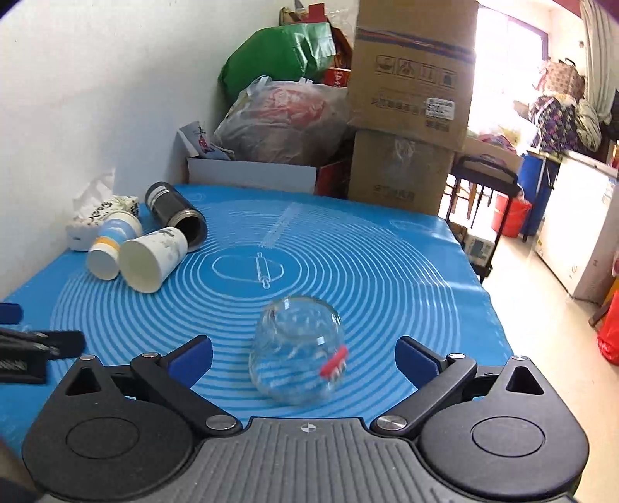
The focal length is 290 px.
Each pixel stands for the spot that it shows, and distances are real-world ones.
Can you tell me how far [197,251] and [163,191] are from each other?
138 millimetres

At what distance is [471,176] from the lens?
627 mm

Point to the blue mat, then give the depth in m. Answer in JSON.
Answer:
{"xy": [387, 271], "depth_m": 0.397}

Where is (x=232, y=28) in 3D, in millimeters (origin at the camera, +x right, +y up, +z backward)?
(-259, 814, -688)

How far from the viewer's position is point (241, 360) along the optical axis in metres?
0.245

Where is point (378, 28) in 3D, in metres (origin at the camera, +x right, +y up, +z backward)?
(0.136, 0.483, -0.410)

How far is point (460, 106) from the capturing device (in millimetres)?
451

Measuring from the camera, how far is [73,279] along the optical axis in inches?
12.22

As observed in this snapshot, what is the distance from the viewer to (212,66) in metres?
0.683

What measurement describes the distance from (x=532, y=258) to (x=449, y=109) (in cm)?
177.0

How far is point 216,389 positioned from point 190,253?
0.239 m

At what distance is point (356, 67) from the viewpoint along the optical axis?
0.472 m

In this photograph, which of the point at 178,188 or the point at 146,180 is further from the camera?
the point at 178,188

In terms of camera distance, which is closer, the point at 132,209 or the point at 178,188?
the point at 132,209

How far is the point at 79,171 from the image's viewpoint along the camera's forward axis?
0.379 m

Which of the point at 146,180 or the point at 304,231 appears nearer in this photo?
the point at 304,231

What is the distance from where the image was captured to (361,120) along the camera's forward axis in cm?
53.2

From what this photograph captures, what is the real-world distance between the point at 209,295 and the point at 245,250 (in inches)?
4.41

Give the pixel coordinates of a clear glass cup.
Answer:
(297, 350)
